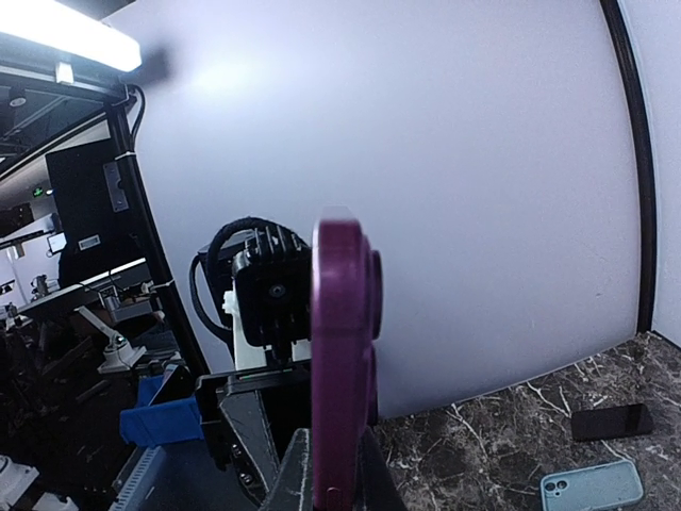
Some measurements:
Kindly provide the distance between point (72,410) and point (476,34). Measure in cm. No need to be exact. 352 centimetres or so.
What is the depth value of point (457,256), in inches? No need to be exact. Its depth is about 25 inches.
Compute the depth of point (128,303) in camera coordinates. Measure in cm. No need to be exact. Maybe 76 centimetres.
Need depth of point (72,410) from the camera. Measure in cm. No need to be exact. The depth is 238 centimetres.
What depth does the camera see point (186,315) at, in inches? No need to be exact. 26 inches from the camera.
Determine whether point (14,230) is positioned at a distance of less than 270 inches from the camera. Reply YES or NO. YES.
